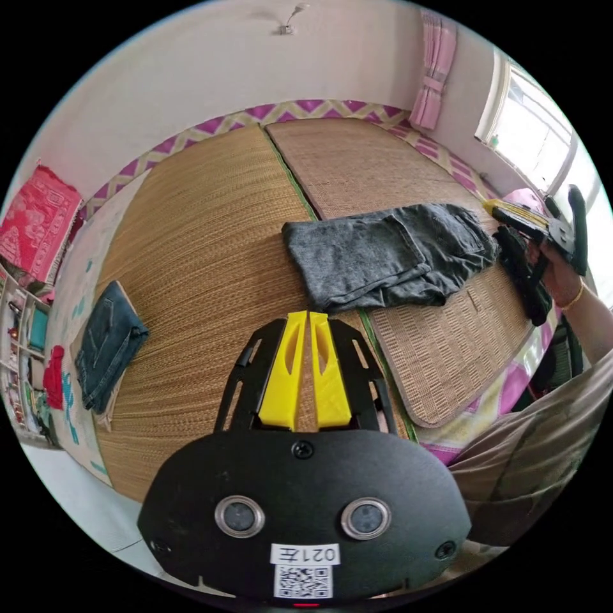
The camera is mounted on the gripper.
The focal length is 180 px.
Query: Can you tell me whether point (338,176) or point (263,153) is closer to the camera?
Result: That's point (338,176).
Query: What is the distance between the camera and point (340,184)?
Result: I'd estimate 70.5 cm.
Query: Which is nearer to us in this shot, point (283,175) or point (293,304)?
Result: point (293,304)
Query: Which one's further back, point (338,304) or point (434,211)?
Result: Point (434,211) is farther.
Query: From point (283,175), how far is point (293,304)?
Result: Looks like 69.4 cm.
